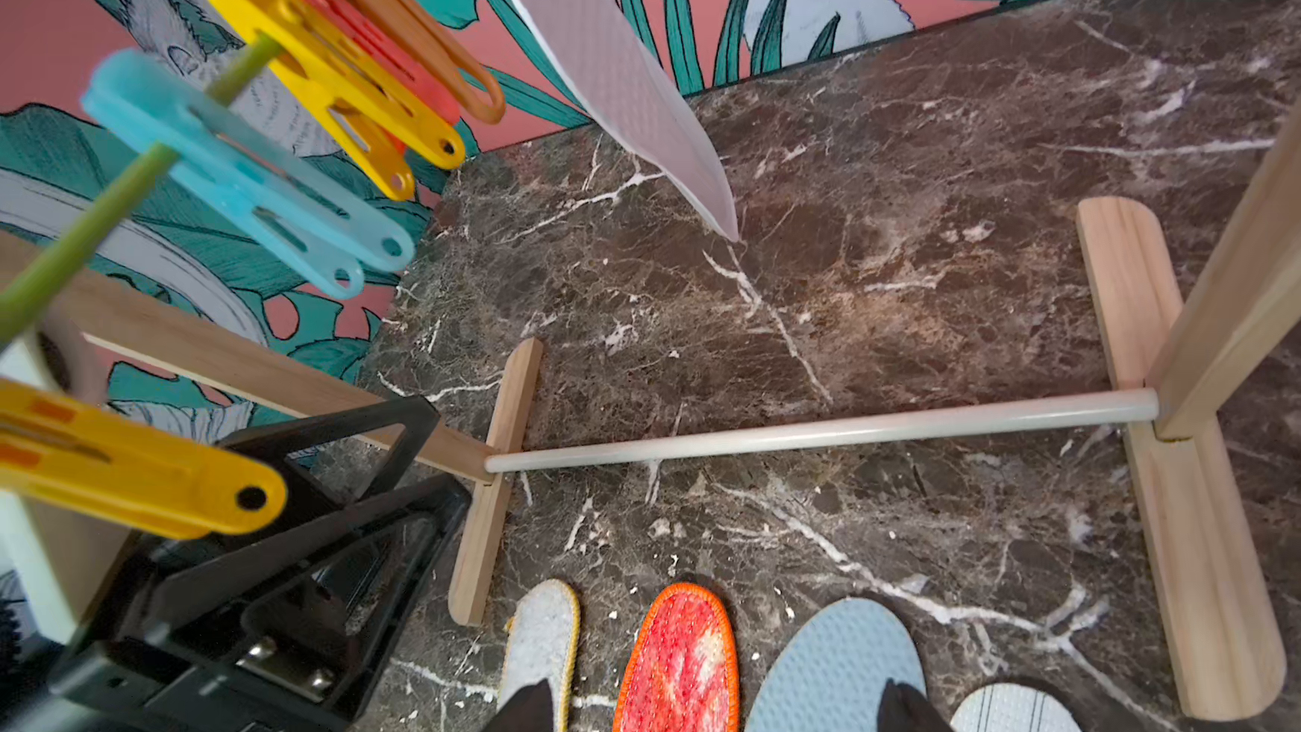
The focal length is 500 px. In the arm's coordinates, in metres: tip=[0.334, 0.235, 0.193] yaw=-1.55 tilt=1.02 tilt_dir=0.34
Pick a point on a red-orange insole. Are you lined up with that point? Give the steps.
Red-orange insole: pixel (679, 704)
Where the gripper would land, going straight down: (887, 706)
Gap right in the image ≈ -0.109 m
Gap up in the image ≈ -0.001 m
Image right, in the arm's axes = (cos(yaw), sin(yaw)) = (cos(-1.55), sin(-1.55)) = (0.021, -1.000)
Image up, in the arm's axes = (-sin(yaw), cos(yaw)) = (1.000, 0.021)
Move = gap right * image right + gap up * image up = -0.109 * (0.021, -1.000) + (-0.001) * (1.000, 0.021) = (-0.003, 0.109) m
New position = tip + move = (0.334, 0.235) + (-0.003, 0.109) = (0.331, 0.344) m
Length of the move = sqrt((-0.003)^2 + 0.109^2) = 0.109 m
Lined up (within 0.02 m)? 0.109 >= 0.02, so no
